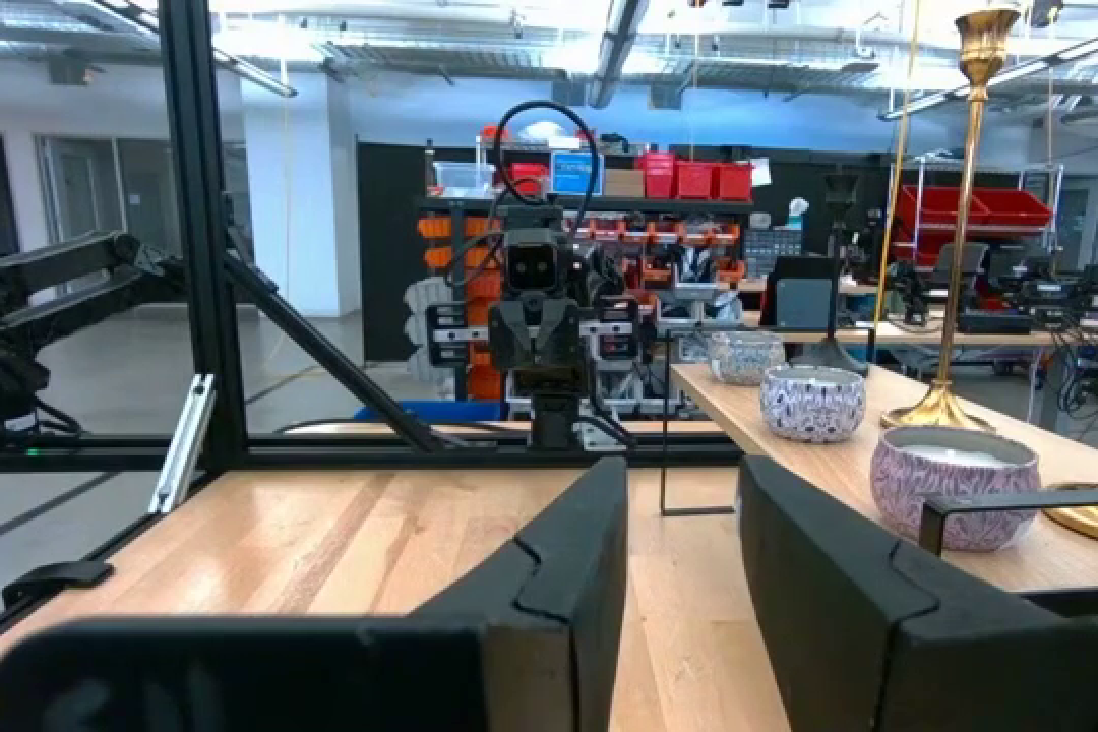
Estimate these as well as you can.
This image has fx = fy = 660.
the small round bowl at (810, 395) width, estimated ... 59 mm
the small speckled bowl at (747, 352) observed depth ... 513 mm
